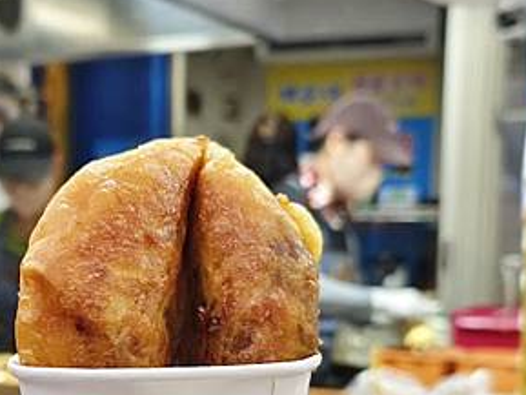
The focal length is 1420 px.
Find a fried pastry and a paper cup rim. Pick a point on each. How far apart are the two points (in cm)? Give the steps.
Fried pastry: at (170, 266), depth ≈ 33.8 cm
Paper cup rim: at (162, 372), depth ≈ 31.6 cm
Gap across the image ≈ 2.5 cm
Depth gap = 33.8 − 31.6 = 2.2 cm
Total distance = √(gap across the image² + depth gap²) = √(2.5² + 2.2²) = 3.3 cm
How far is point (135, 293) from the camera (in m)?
0.329
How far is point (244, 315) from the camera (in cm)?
33.4
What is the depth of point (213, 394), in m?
0.325
